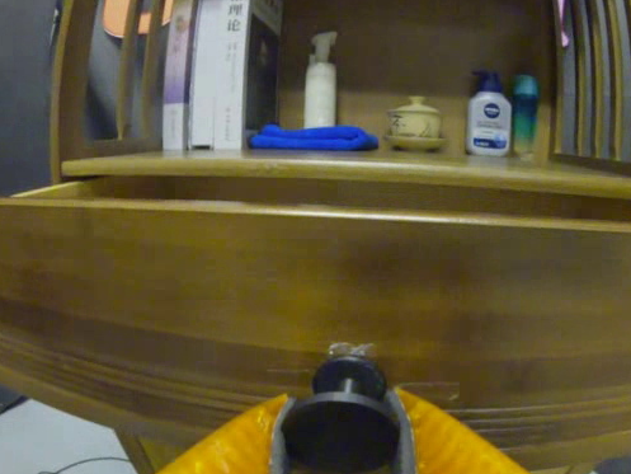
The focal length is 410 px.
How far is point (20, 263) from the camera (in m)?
0.15
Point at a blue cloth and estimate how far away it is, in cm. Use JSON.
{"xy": [318, 137], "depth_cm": 45.9}
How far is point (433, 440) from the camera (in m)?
0.11
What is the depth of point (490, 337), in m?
0.15
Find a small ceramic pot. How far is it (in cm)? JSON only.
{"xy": [414, 118], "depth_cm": 50.2}
